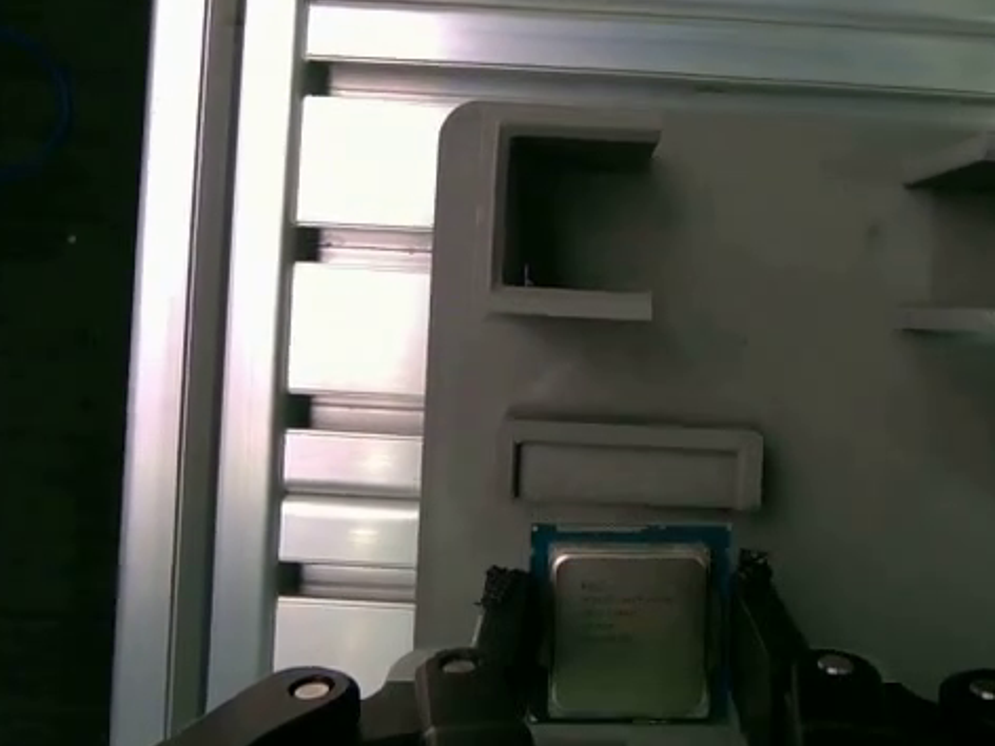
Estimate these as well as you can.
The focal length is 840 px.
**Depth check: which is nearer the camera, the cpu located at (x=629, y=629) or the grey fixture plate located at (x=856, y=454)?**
the cpu

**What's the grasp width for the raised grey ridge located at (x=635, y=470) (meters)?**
about 0.018 m

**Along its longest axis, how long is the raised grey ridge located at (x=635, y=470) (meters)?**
about 0.054 m

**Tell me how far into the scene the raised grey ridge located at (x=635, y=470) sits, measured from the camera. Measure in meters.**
about 0.183 m

